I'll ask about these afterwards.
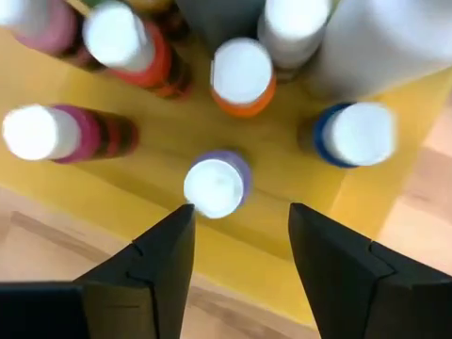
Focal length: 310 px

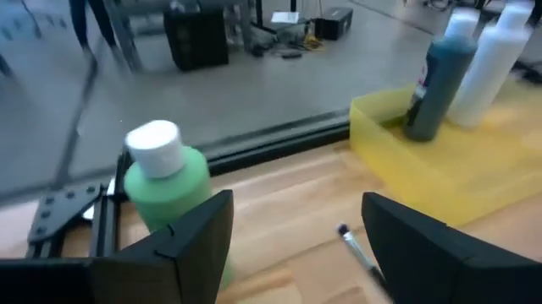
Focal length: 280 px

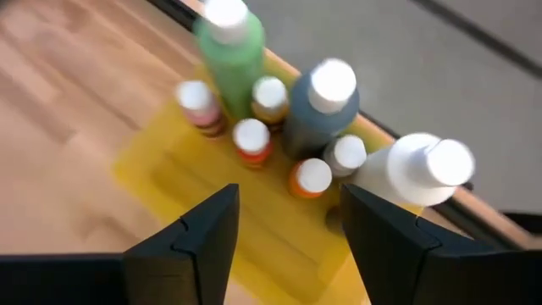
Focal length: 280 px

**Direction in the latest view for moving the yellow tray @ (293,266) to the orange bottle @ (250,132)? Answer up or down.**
up

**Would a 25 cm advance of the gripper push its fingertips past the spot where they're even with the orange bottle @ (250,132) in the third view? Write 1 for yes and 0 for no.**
1

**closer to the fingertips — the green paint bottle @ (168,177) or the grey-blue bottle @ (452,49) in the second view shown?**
the green paint bottle

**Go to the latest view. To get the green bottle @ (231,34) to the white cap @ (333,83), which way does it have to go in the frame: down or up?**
down

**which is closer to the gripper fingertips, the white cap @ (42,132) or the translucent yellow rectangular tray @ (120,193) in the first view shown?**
the white cap

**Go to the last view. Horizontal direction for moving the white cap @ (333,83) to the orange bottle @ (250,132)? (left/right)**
left

